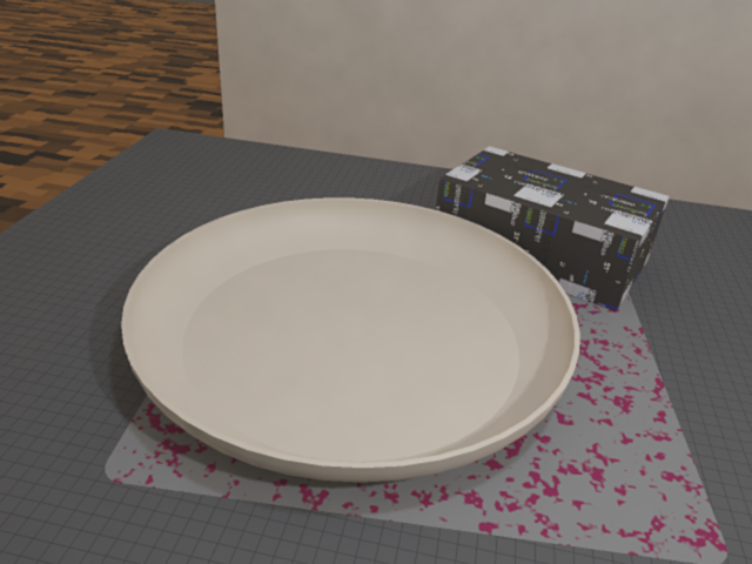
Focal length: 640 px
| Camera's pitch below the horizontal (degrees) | 33 deg |
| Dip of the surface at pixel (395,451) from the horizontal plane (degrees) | 1 deg |
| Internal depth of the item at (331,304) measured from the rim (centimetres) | 3 cm |
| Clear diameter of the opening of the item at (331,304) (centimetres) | 27 cm |
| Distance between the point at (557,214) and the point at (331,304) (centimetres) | 17 cm |
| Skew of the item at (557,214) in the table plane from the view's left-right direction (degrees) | 34 deg |
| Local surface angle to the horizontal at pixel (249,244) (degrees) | 36 deg |
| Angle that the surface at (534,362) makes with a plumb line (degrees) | 62 deg |
